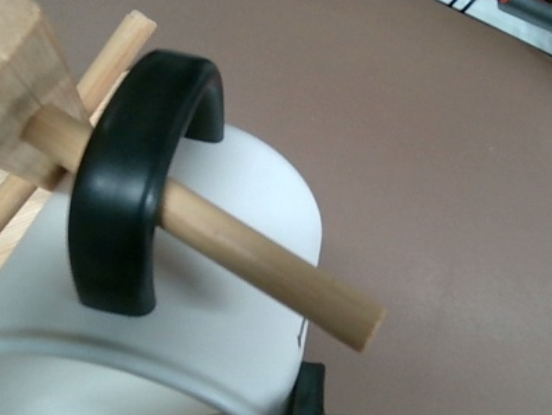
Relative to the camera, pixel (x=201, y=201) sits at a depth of 10.2 cm.
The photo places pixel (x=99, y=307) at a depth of 11.0 cm.
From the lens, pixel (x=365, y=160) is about 46.6 cm away.
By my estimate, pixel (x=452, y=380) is 47.4 cm from the camera.
